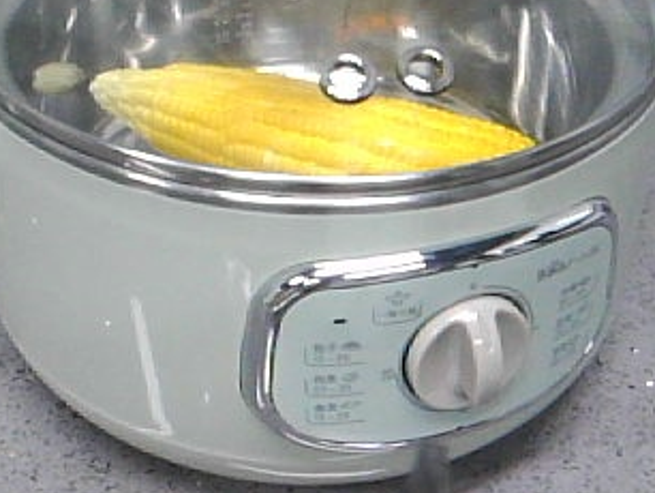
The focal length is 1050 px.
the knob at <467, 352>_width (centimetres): 4
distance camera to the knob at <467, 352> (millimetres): 293
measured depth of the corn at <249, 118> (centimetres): 38
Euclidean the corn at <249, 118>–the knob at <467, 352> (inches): 5
